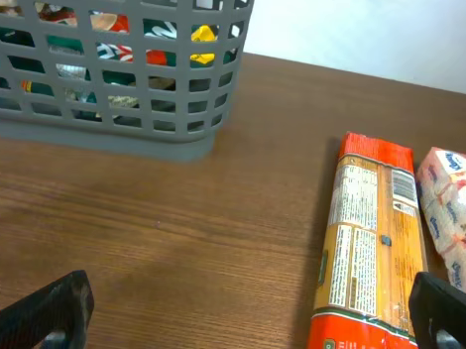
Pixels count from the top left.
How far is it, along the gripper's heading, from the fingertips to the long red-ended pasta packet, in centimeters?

12.4

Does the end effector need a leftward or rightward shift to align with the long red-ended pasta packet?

right

